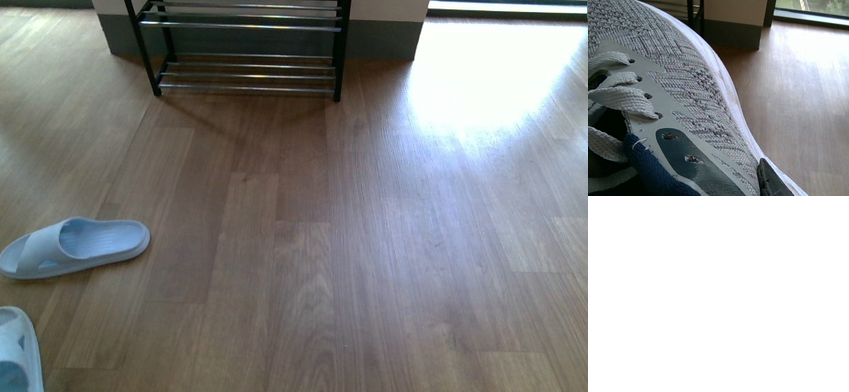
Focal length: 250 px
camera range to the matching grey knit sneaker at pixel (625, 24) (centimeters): 15
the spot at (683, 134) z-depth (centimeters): 8
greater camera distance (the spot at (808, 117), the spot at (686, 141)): spot at (808, 117)
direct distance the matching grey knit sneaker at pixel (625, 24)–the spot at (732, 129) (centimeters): 9
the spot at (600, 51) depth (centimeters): 14
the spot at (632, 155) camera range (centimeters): 7
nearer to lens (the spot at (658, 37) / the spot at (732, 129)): spot at (732, 129)
